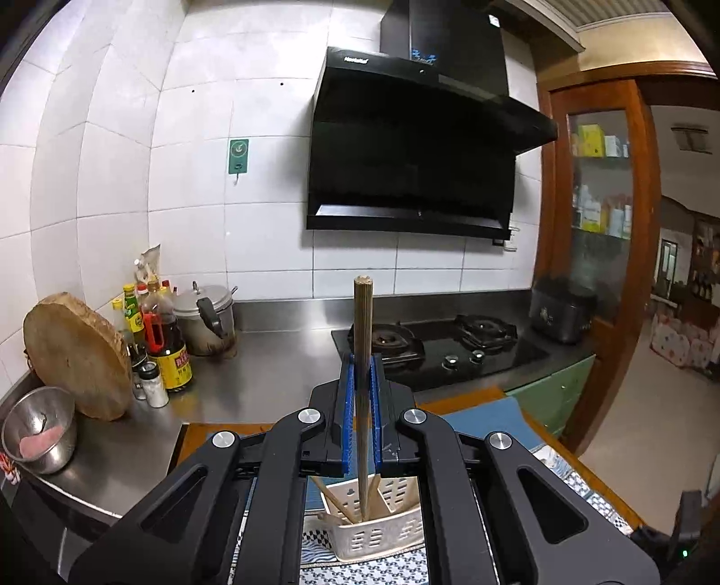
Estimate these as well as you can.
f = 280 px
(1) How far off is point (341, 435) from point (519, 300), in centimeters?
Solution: Roughly 150 cm.
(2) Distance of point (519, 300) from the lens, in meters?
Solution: Looks like 1.32 m.
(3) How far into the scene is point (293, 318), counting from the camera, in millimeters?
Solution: 1030 mm, roughly.
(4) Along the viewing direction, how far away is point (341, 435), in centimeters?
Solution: It's roughly 7 cm from the lens.
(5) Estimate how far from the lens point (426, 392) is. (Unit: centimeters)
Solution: 70 cm, roughly.
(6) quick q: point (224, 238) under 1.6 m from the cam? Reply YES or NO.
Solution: YES
